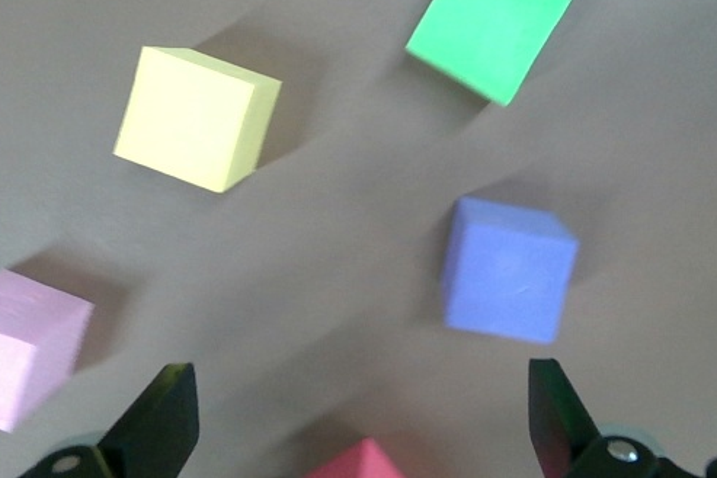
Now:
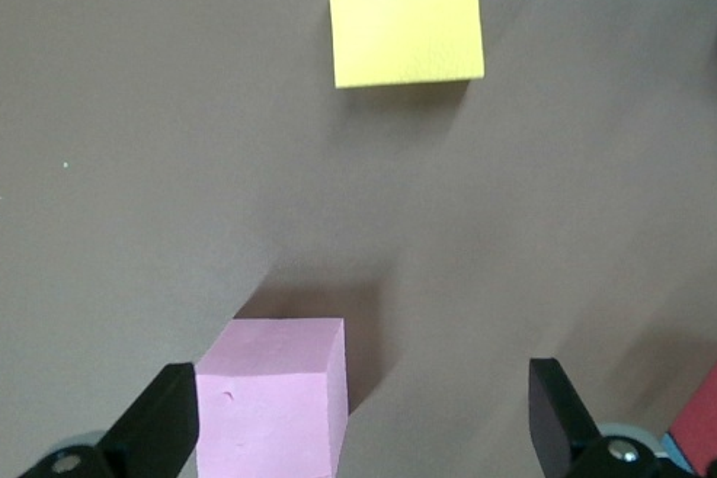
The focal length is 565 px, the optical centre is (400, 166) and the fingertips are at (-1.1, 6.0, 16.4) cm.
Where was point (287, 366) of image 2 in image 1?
[13, 329]
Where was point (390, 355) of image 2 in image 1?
[118, 344]
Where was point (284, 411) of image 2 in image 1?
out of view
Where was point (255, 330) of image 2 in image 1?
[15, 287]
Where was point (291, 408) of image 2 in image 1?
out of view
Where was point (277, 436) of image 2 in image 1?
out of view
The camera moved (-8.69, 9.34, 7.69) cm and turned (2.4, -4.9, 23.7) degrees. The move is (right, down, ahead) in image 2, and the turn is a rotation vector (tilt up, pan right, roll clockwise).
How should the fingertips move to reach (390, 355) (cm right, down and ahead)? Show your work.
In image 1: (118, 344)
Lens distortion: small
With the camera's turn undone = (118, 344) rotated by (-2.4, 4.9, -23.7) degrees = (268, 452)
Shift in x = 268 - 390 = -122 px
Pixels from centre = 268 - 400 = -132 px
Depth = (focal length * move right - pixels from centre * move ahead) / shift = (565 * (-8.69) - (-132) * 7.69) / (-122) = (-4909.85 - (-1015.08)) / (-122) = -3894.77 / (-122) = 31.9 cm
Right of the camera = (x - centre x) * depth / focal length = (390 - 400) * 31.9 / 565 = -0.6 cm
Down from the camera = (y - centre y) * depth / focal length = (355 - 166) * 31.9 / 565 = 10.7 cm
From the fingertips = (right, down, depth) - fingertips = (-0.6, 10.7, 31.9) - (-1.1, 6.0, 16.4) = (0.5, 4.7, 15.5) cm
Would the fingertips close on that exact spot? no
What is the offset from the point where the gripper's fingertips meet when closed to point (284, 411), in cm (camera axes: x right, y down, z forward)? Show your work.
In image 1: out of view, so can't triangulate
Estimated depth: about 25.2 cm
Right of the camera = (x - centre x) * depth / focal length = (284 - 400) * 25.2 / 565 = -5.2 cm
Down from the camera = (y - centre y) * depth / focal length = (411 - 166) * 25.2 / 565 = 10.9 cm
From the fingertips = (right, down, depth) - fingertips = (-5.2, 10.9, 25.2) - (-1.1, 6.0, 16.4) = (-4.1, 4.9, 8.8) cm
Would the fingertips close on that exact spot? no
